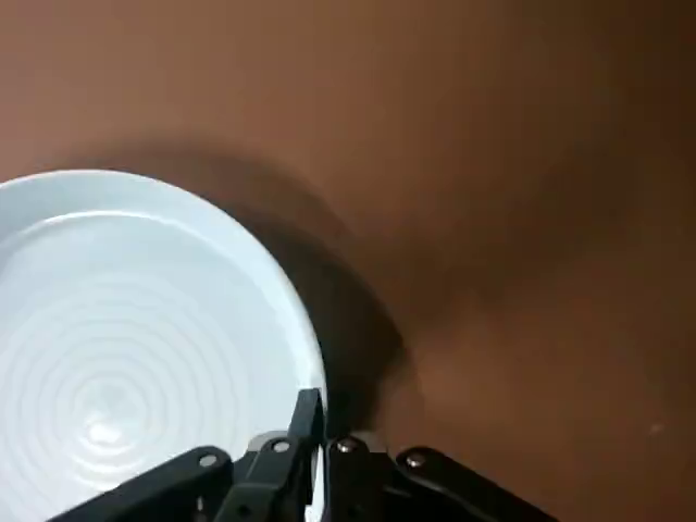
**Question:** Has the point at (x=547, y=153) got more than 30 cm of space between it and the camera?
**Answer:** No.

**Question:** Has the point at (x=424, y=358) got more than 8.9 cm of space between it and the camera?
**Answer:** Yes.

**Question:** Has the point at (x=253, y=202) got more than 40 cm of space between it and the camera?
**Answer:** No.

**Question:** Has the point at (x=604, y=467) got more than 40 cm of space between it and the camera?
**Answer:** No.

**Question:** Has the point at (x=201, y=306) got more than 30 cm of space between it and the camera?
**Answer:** No.

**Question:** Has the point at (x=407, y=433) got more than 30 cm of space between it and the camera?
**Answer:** No.

